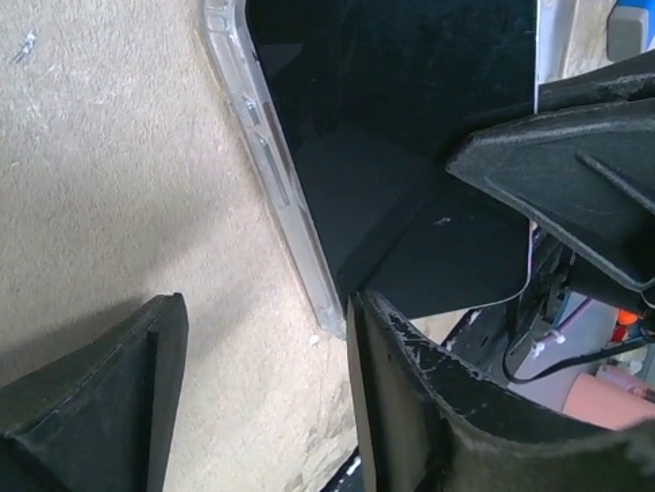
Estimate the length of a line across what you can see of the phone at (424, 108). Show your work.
True size: about 7.6 cm
Endpoints: (258, 119), (535, 102)
Apparent size = sqrt((535 - 258)^2 + (119 - 102)^2) = 278 px
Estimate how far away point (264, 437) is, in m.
0.220
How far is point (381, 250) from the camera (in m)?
0.194
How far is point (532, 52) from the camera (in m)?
0.147
